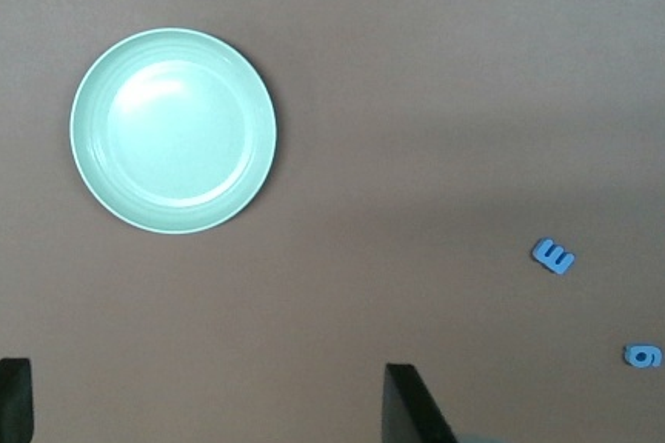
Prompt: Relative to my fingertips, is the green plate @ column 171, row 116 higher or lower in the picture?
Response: In the picture, the green plate @ column 171, row 116 appears higher than the fingertips.

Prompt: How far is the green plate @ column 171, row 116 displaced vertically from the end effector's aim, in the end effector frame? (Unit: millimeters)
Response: Relative to where the jaws point in the wrist view, the green plate is 76 mm up.

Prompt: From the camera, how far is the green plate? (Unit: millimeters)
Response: By my estimate, the green plate is 593 mm from the camera.

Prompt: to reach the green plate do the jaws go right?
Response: no

